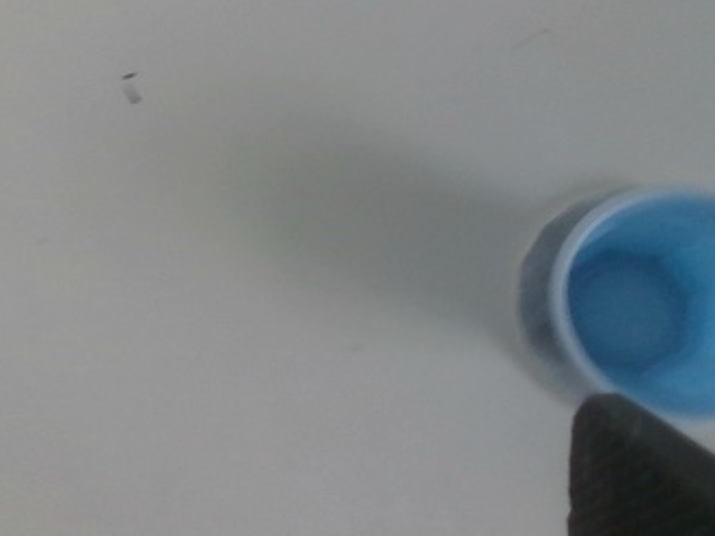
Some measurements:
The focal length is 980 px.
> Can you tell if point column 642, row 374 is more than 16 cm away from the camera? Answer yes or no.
Yes.
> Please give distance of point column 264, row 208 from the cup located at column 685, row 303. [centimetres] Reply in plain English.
About 15.8 cm apart.
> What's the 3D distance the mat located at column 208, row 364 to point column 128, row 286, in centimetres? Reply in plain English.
It's about 4.4 cm.
